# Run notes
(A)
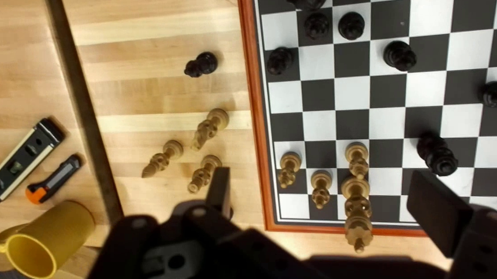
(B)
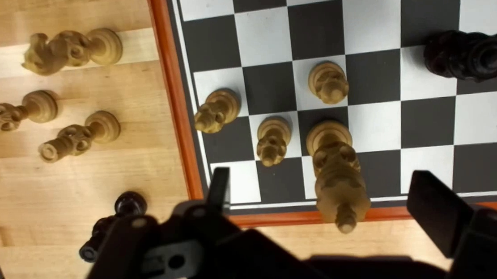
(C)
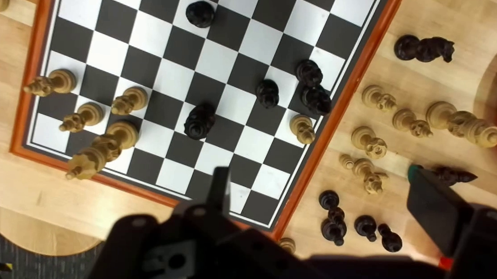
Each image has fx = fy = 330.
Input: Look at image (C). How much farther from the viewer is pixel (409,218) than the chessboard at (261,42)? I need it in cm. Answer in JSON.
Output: {"estimate_cm": 8.9}
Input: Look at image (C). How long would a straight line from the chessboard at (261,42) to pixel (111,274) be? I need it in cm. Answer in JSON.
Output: {"estimate_cm": 33.1}
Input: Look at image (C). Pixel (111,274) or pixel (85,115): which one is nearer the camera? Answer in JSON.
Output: {"estimate": "pixel (111,274)"}
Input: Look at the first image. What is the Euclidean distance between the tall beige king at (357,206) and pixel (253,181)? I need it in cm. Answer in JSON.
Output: {"estimate_cm": 16.7}
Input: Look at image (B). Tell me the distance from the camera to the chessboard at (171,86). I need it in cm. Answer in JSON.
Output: {"estimate_cm": 28.2}
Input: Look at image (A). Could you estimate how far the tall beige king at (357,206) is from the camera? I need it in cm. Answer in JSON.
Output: {"estimate_cm": 36.5}
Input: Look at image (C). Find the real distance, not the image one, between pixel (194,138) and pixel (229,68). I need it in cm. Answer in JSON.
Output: {"estimate_cm": 9.8}
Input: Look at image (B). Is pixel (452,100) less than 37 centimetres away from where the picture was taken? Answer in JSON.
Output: {"estimate": true}
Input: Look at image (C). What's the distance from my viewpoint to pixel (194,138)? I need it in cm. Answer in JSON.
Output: {"estimate_cm": 34.8}
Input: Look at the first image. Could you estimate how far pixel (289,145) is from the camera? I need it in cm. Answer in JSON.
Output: {"estimate_cm": 42.9}
